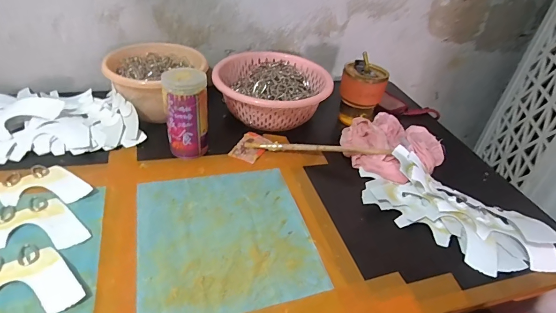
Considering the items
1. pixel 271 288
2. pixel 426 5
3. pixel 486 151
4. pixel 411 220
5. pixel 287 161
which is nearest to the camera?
pixel 271 288

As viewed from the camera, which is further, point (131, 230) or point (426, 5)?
point (426, 5)

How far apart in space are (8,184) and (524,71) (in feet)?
3.400

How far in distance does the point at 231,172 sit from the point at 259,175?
45 mm

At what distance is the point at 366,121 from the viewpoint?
63.9cm

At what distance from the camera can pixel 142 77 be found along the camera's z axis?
615 mm

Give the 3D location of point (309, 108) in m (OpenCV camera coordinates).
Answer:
(0.058, -0.090, 0.646)

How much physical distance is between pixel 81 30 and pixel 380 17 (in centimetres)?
61.0

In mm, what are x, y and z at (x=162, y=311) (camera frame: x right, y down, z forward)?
(-123, 166, 374)

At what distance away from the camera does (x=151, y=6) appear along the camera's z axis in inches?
25.80

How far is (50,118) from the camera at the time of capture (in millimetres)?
581

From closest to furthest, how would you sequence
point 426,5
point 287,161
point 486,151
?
point 287,161, point 426,5, point 486,151

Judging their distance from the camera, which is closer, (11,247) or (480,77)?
(11,247)

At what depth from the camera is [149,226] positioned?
45.8cm

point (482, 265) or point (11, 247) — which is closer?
point (11, 247)

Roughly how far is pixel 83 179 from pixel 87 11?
1.074ft

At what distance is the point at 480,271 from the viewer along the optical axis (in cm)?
45.2

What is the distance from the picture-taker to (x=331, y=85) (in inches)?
26.36

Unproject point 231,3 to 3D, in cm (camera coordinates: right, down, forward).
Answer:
(-9.3, -30.5, 69.4)

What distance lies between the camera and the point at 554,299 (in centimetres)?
65.9

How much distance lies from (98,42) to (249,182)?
410mm

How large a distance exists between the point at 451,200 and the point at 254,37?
495mm

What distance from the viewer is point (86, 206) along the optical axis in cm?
47.2
